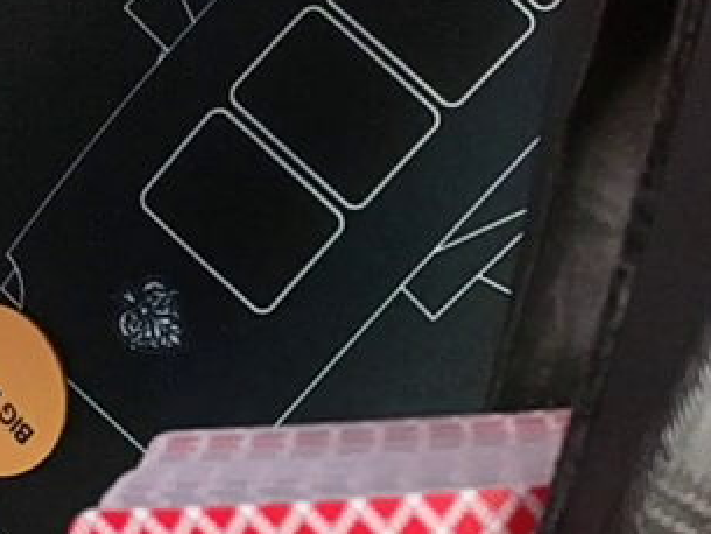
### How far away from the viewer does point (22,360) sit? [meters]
about 0.202 m

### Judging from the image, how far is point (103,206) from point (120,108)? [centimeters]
about 2.6 cm

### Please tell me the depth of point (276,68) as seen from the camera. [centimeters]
about 19.7 cm

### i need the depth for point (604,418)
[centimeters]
about 4.9 cm

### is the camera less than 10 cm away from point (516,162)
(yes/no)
no

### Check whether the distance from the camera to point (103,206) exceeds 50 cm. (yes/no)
no

